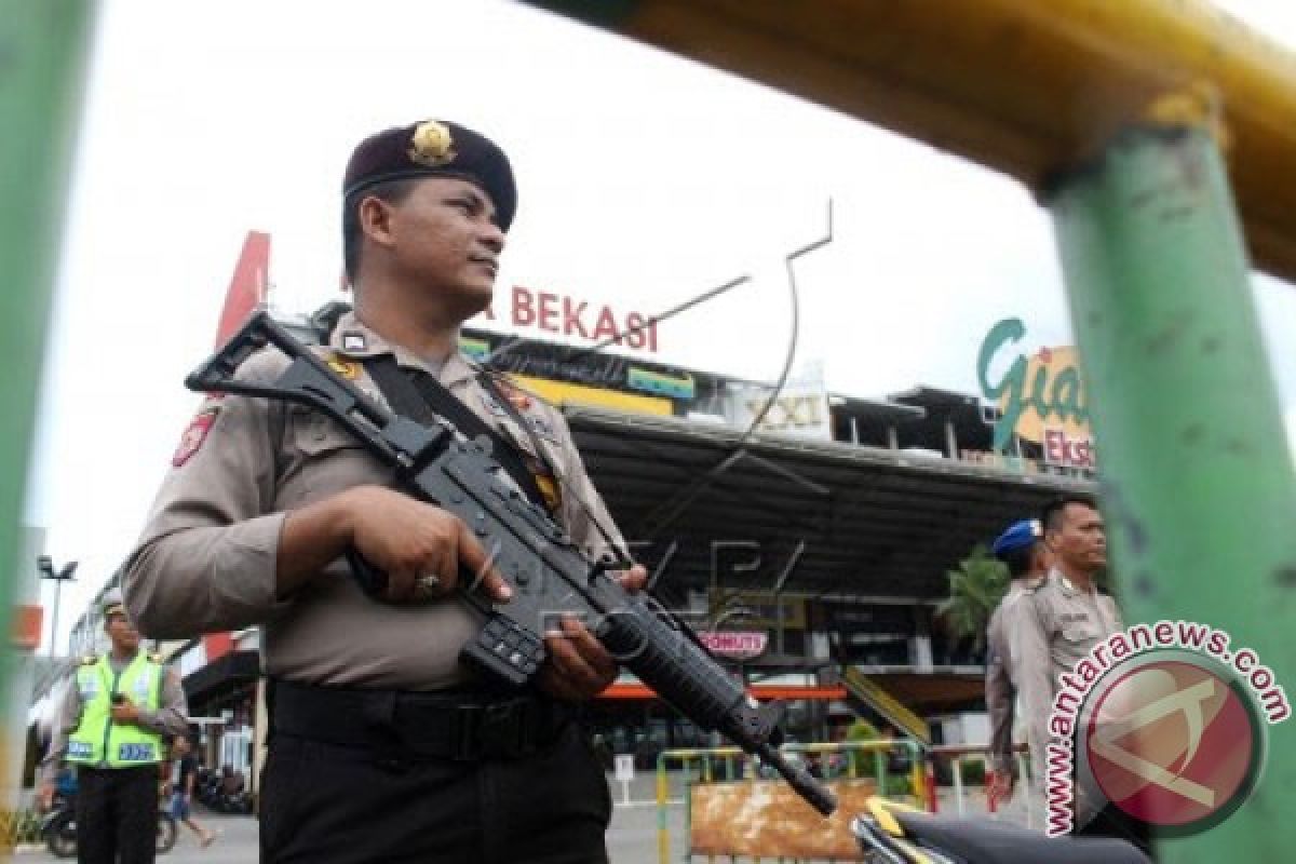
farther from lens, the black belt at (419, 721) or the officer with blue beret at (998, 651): the officer with blue beret
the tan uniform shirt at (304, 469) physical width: 0.61 meters
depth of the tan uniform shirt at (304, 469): 2.36 meters
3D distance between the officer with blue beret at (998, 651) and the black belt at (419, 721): 2.71 meters
